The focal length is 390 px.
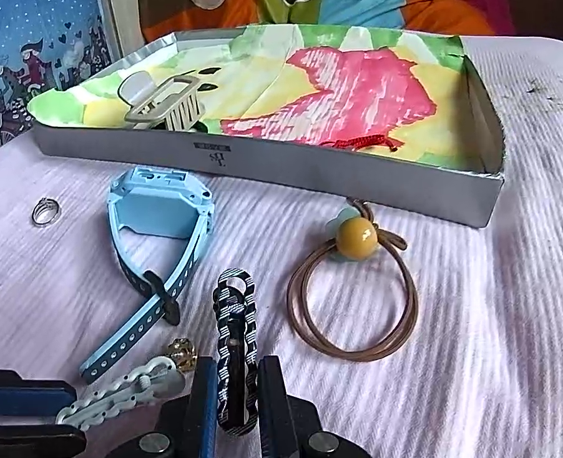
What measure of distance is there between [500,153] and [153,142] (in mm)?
210

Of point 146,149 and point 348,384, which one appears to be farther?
point 146,149

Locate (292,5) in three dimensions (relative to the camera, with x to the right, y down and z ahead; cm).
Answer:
(6.0, -75.9, 115.0)

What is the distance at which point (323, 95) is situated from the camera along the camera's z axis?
1.049 ft

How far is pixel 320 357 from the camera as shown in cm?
13.6

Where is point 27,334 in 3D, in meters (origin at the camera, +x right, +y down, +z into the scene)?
(-0.119, 0.048, 0.147)

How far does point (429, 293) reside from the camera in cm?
15.2

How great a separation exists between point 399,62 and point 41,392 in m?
0.382

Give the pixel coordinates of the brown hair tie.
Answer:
(353, 306)

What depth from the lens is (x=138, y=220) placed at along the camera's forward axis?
19.1 centimetres

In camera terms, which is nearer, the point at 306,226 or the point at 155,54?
the point at 306,226

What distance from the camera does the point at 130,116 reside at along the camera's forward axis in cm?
24.5

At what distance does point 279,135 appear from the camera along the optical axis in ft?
0.872

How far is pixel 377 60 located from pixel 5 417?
1.315 ft

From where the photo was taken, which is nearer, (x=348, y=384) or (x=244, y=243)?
(x=348, y=384)

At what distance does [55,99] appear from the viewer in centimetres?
28.6

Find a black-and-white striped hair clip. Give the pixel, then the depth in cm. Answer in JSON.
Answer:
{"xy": [238, 350], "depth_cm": 11.7}

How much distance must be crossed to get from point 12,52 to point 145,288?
0.959m

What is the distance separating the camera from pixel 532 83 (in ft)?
0.994

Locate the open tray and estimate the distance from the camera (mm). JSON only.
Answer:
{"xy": [291, 169], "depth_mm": 210}
